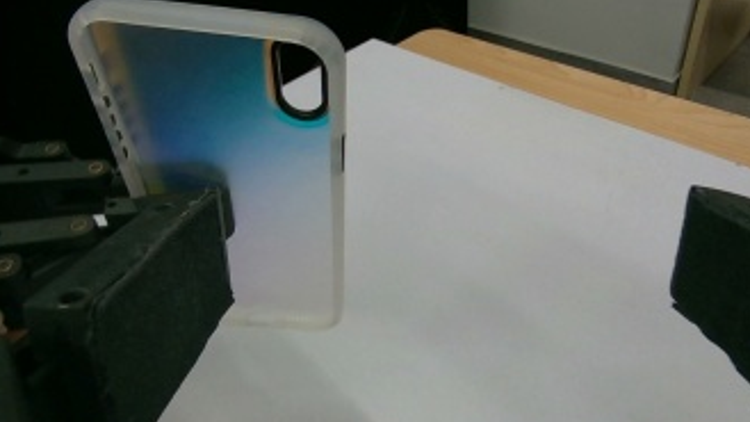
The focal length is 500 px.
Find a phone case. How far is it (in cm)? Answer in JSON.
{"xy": [204, 124], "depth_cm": 15.7}
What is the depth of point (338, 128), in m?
0.155
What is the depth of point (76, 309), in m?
0.057
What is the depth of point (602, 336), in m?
0.270
